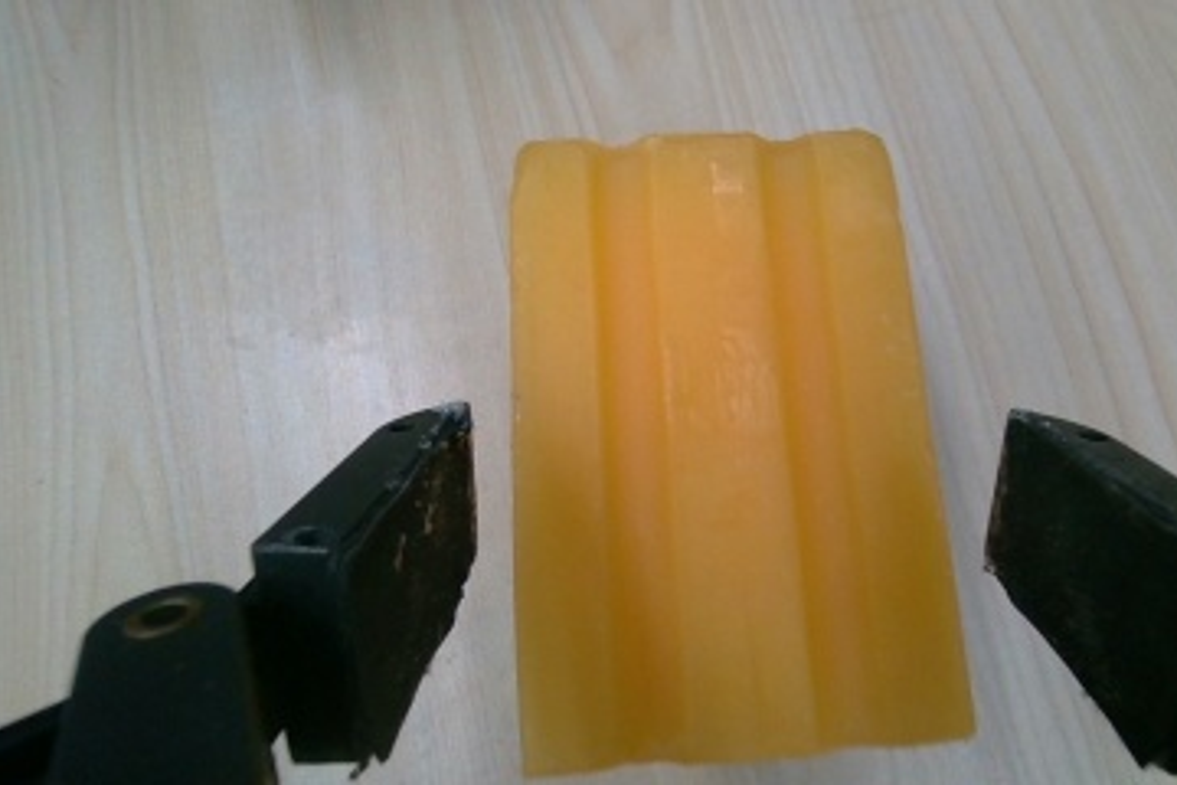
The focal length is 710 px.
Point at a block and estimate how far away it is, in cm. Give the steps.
Location: (730, 443)
Edge pixels: (515, 460), (930, 436)
Size in the image = √((930 − 515)² + (460 − 436)²) = 416 px
Actual size ≈ 7.0 cm
Depth = focal length × actual size ÷ size in the image = 710 × 7.0 ÷ 416 = 11.9 cm
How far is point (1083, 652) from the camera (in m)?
0.079
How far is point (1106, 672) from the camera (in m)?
0.076
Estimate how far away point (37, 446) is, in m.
0.201
